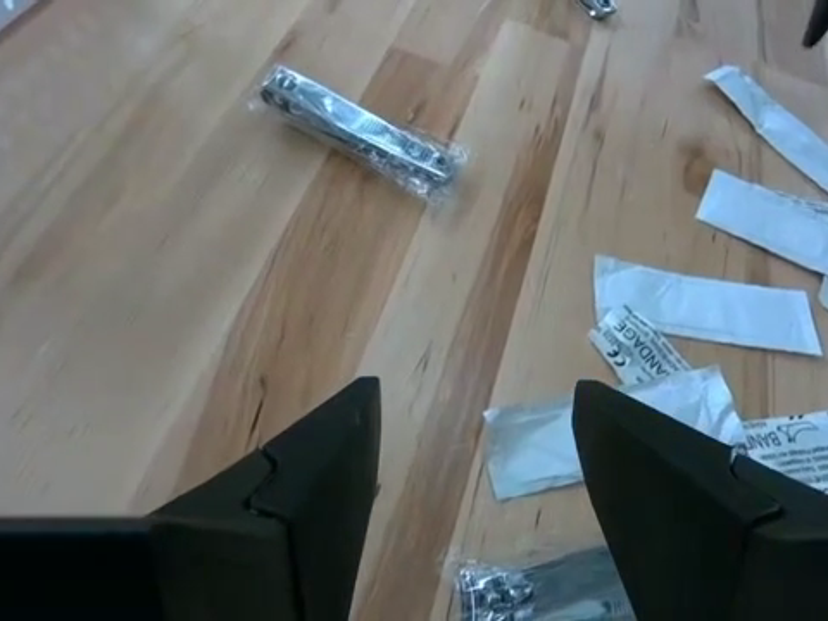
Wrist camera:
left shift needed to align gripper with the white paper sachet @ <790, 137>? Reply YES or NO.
NO

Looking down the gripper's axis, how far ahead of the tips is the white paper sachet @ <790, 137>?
19 centimeters

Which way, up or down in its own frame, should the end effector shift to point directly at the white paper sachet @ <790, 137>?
up

